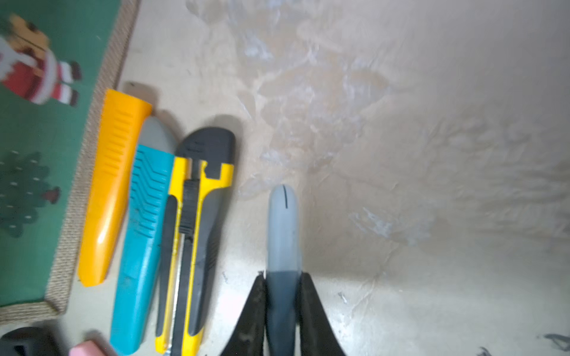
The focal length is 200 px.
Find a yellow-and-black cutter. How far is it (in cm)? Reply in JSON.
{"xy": [199, 189], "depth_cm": 12.8}
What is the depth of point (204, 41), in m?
0.149
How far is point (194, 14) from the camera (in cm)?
15.2
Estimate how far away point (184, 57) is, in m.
0.152
